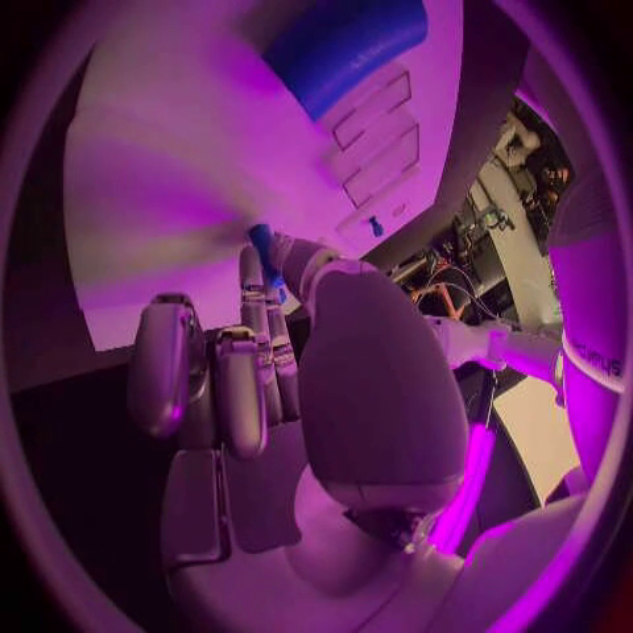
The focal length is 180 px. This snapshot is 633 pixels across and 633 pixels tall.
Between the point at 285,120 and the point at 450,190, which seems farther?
the point at 450,190

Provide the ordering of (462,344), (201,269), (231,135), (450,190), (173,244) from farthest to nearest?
(462,344) → (450,190) → (201,269) → (173,244) → (231,135)

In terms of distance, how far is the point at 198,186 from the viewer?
0.252 ft

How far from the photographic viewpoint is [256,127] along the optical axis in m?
0.07

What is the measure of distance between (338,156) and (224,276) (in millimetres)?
134

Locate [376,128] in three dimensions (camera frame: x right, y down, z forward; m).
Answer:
(0.041, -0.095, 0.083)

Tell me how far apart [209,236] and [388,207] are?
0.664 feet

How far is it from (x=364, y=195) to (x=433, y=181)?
0.16 metres

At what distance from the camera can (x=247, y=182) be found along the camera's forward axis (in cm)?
9.4

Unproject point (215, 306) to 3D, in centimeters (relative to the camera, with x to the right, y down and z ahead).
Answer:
(-12.3, -0.9, 20.6)

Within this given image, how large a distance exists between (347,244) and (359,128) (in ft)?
0.53

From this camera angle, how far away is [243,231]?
0.411ft

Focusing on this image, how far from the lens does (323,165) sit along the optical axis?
11.1 centimetres

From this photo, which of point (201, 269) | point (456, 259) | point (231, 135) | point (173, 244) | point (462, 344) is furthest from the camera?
point (456, 259)

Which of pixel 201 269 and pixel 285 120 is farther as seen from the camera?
pixel 201 269

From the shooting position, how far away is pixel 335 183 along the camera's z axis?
0.13m

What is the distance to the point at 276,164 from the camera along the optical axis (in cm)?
9.4

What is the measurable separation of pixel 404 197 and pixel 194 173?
0.23m

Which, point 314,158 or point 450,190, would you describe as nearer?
point 314,158

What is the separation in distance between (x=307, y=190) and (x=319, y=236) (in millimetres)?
71

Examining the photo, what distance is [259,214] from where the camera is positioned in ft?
0.40

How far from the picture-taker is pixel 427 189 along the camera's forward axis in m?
0.20

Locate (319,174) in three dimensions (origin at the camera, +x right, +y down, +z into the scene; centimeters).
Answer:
(0.6, -8.5, 11.7)
